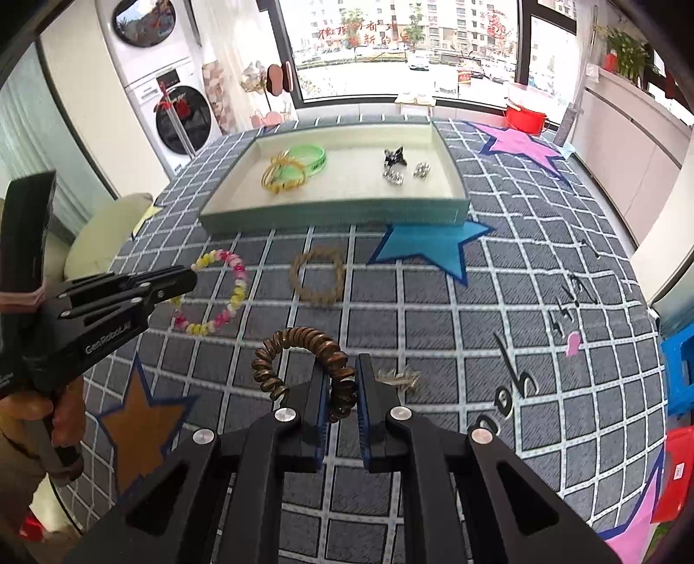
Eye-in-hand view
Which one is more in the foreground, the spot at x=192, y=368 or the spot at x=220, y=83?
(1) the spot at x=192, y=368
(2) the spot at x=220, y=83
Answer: 1
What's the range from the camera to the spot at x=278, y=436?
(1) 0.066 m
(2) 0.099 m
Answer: 1
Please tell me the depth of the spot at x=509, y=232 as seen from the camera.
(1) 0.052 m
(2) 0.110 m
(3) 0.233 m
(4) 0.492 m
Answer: 3
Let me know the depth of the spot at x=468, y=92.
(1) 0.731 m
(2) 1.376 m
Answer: 2
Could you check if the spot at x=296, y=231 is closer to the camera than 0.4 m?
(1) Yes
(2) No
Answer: 1
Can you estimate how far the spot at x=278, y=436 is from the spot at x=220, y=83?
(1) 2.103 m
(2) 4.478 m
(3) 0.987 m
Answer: 1
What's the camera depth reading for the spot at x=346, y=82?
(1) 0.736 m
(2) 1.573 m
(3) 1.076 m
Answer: 2
